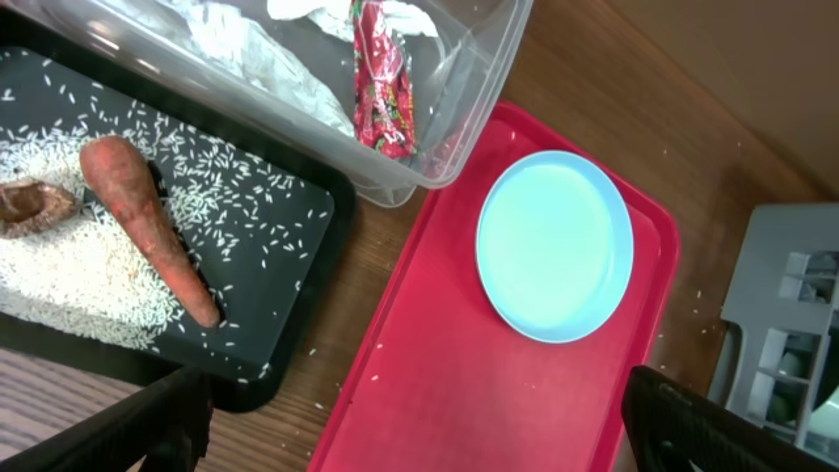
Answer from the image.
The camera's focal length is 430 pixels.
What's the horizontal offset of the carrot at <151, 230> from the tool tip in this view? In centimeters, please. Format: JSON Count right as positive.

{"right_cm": -18.2}

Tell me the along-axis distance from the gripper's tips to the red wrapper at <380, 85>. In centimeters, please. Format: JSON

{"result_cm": 30.2}

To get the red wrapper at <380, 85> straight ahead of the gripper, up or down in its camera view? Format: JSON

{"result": "up"}

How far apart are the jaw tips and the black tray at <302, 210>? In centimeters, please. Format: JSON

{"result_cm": 27.3}

